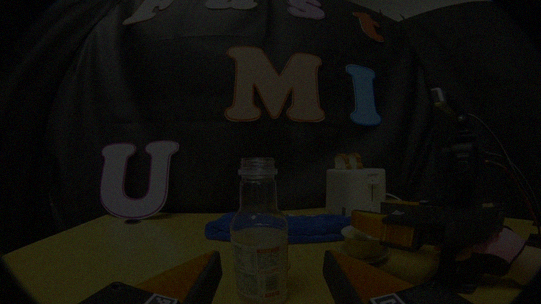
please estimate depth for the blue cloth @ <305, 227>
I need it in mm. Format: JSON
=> {"result_mm": 378}
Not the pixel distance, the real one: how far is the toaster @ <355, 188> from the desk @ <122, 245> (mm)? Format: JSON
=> {"result_mm": 552}
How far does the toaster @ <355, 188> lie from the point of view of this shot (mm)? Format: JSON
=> {"result_mm": 458}
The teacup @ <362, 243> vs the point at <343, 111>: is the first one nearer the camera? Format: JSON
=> {"result": true}
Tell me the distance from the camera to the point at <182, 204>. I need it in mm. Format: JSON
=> {"result_mm": 594}
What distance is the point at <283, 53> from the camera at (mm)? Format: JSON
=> {"result_mm": 661}
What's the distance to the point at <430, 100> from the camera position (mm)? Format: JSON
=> {"result_mm": 668}
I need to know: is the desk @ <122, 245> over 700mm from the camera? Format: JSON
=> {"result": false}
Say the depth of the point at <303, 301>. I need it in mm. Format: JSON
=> {"result_mm": 169}
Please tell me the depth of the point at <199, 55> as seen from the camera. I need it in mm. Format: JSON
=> {"result_mm": 607}
